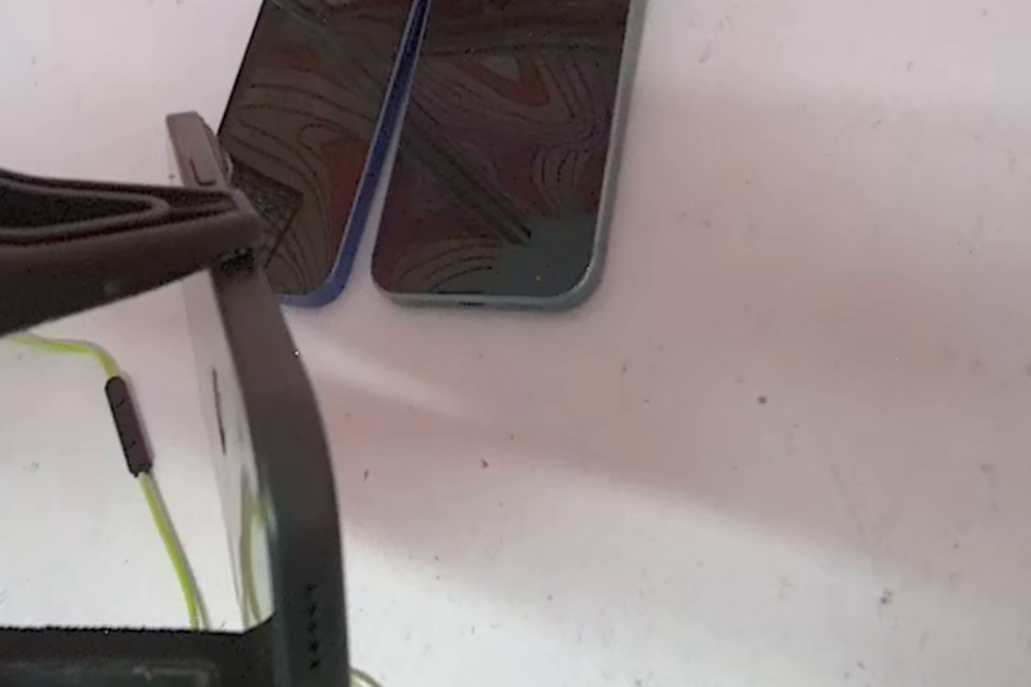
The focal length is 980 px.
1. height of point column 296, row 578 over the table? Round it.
14 cm.
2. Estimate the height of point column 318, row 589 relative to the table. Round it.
14 cm.
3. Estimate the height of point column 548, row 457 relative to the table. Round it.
0 cm.
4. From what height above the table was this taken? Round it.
23 cm.
